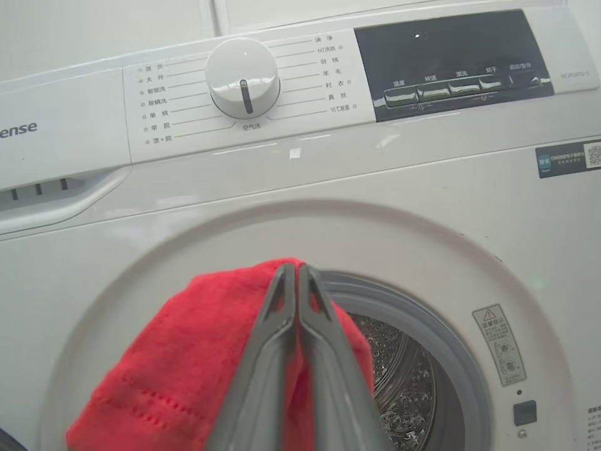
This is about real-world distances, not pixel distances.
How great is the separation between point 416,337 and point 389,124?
0.562 ft

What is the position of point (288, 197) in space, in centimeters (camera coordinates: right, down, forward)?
(-0.8, -2.0, 22.8)

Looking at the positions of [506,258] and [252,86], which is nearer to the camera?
[252,86]

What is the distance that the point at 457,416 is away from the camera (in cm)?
27.4

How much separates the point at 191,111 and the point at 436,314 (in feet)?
0.831

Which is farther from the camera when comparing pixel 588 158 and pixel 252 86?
pixel 588 158

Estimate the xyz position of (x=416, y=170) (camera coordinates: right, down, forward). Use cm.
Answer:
(8.7, -4.0, 23.4)

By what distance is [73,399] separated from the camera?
0.238 m

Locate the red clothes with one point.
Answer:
(171, 383)

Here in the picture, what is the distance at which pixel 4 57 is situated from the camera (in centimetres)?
26.5

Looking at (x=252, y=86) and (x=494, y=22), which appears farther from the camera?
(x=494, y=22)

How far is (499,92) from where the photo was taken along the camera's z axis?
0.238 meters

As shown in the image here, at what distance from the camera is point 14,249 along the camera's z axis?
0.217m

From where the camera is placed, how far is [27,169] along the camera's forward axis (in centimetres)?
21.8

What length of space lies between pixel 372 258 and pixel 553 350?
172 mm

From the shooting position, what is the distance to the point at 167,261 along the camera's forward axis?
238mm

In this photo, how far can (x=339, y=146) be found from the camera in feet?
0.752

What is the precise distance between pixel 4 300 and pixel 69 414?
0.106 meters
